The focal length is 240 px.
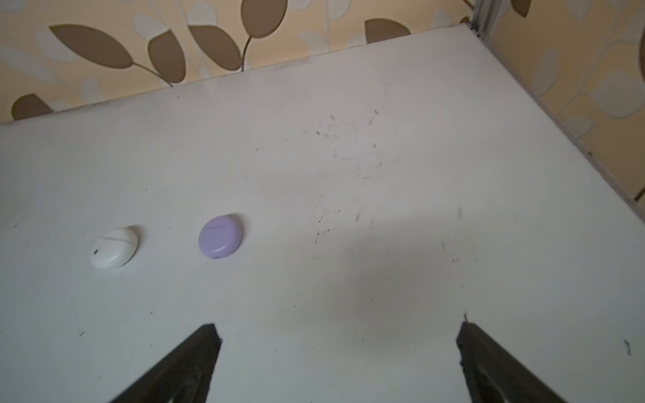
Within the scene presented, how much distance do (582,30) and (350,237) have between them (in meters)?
0.425

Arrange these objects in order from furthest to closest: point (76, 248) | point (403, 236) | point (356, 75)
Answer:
point (356, 75)
point (76, 248)
point (403, 236)

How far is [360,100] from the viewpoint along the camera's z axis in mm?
402

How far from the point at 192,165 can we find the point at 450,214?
37.6cm

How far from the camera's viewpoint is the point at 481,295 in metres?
0.226

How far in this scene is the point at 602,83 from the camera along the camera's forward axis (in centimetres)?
30.1

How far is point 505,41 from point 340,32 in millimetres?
328

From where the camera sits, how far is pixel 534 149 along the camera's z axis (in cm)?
29.3

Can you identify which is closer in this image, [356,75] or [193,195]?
[193,195]

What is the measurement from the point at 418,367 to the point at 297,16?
21.97 inches

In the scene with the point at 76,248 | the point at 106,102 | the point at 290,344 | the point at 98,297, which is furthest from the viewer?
the point at 106,102

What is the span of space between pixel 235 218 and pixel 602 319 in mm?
387

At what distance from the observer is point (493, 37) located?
486 mm

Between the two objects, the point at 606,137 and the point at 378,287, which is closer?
the point at 378,287

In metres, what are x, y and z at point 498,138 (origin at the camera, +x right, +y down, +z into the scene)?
(0.238, -0.079, 0.312)

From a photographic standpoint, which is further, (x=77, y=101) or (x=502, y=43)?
(x=77, y=101)

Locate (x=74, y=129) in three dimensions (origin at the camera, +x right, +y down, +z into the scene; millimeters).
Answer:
(-480, -131, 505)

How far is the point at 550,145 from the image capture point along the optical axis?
11.48 inches

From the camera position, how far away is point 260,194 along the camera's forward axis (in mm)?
338

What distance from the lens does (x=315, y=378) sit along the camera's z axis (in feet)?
0.724

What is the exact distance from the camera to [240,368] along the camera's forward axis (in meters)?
0.236

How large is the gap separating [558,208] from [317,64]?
439 millimetres

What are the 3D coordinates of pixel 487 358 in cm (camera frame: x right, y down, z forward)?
(4.8, 4.3, 6.8)
